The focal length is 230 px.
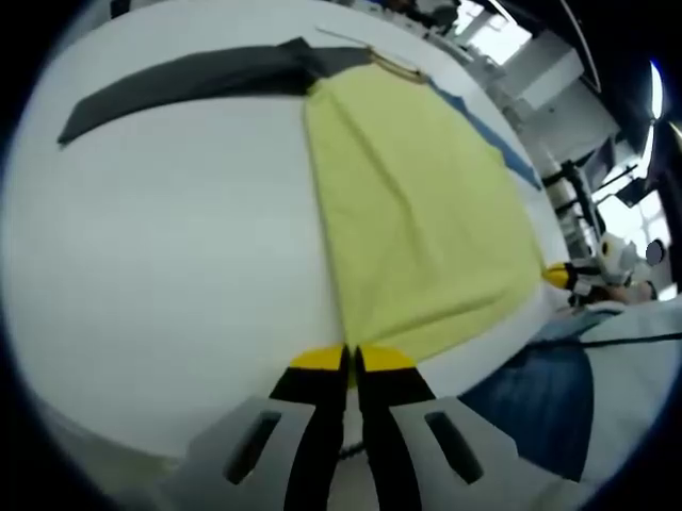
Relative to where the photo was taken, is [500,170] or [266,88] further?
[500,170]

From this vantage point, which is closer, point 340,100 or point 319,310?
point 319,310

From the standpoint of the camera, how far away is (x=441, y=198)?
195mm

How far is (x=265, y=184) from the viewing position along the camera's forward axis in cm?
13.5

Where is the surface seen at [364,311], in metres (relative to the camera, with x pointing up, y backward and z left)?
(-0.036, -0.128, -0.009)

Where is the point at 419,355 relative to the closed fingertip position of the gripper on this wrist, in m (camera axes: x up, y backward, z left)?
(-0.019, -0.008, -0.049)

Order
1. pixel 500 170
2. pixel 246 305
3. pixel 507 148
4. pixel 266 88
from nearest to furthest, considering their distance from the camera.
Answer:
pixel 246 305
pixel 266 88
pixel 500 170
pixel 507 148

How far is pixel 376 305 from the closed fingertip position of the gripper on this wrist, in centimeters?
2.6

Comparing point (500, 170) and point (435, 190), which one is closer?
point (435, 190)

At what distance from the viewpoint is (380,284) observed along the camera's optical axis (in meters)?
0.138

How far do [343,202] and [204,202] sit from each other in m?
0.091

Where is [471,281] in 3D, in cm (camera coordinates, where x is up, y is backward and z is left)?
(-2.8, -17.3, -10.5)

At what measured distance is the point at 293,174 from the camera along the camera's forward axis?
14.6 centimetres

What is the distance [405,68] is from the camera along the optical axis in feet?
1.030

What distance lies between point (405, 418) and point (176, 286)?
12.1 centimetres

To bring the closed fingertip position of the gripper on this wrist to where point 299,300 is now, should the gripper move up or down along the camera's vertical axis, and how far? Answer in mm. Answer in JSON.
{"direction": "up", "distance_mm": 22}

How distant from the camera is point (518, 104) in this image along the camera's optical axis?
2.202m

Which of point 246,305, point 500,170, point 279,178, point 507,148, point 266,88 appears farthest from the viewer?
point 507,148

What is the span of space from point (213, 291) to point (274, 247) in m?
0.043

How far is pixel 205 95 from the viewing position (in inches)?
5.36

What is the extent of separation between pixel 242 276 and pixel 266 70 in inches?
8.43

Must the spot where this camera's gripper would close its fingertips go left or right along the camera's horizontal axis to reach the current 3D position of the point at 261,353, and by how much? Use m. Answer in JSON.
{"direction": "left", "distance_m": 0.043}

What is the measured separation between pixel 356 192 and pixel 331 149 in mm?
41

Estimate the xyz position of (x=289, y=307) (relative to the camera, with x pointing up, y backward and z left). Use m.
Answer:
(-0.031, -0.117, 0.032)

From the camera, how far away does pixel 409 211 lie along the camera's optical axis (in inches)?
6.65

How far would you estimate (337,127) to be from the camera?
0.564 ft

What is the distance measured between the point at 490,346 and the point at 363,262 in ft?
0.510
